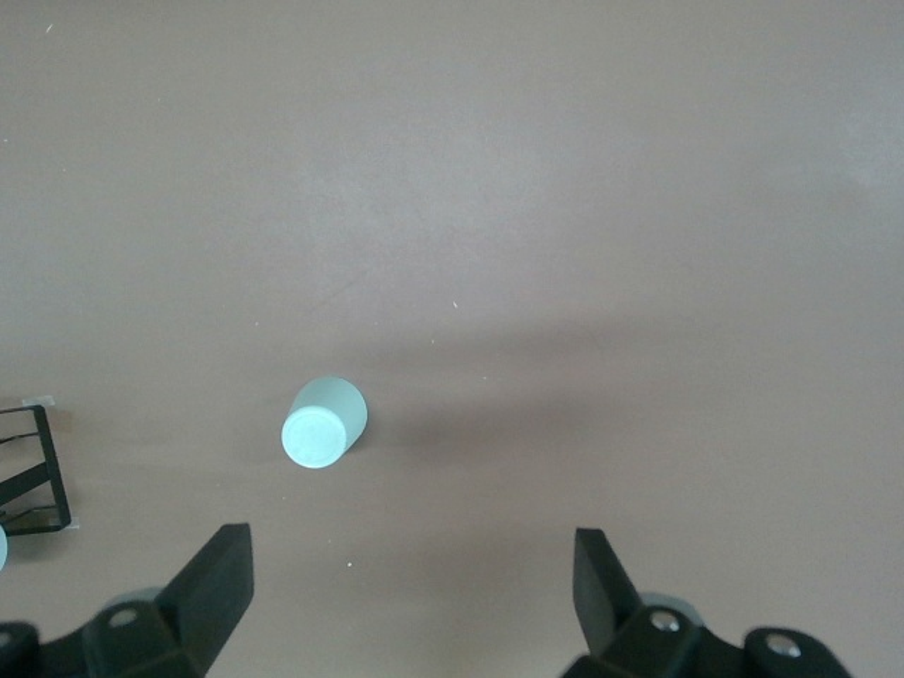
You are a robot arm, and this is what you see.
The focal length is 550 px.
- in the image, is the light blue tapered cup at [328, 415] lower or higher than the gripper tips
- The light blue tapered cup at [328, 415] is higher in the image.
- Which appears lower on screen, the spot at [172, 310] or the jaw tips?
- The jaw tips are lower in the picture.
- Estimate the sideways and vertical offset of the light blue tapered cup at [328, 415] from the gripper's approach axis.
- It's 9.6 cm to the left and 4.0 cm down in the gripper's frame.
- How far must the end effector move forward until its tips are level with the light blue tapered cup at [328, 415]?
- That'd be 30.7 cm.
